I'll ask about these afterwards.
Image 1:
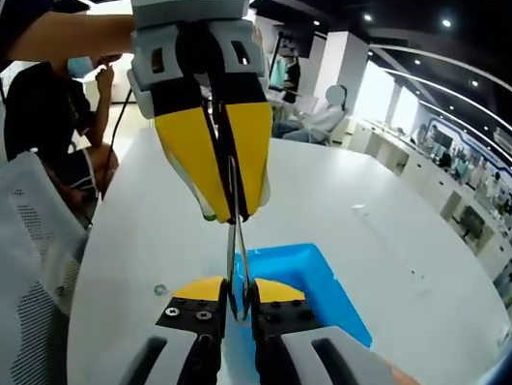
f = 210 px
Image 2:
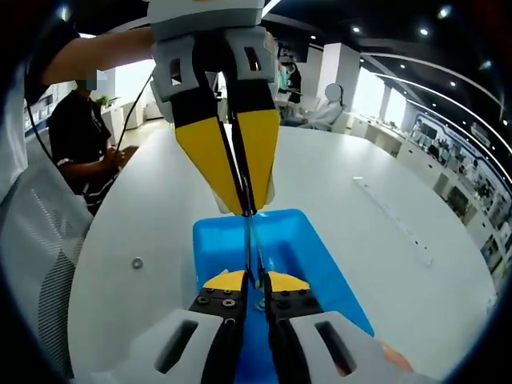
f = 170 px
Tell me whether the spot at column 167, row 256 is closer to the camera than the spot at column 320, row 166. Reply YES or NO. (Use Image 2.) YES
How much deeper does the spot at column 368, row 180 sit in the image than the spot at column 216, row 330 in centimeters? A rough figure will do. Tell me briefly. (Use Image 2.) By about 36 centimetres.
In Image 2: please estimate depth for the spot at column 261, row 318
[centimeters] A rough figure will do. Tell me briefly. 13 centimetres.
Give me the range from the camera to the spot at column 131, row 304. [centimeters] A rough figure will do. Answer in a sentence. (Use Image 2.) It's 11 centimetres away.
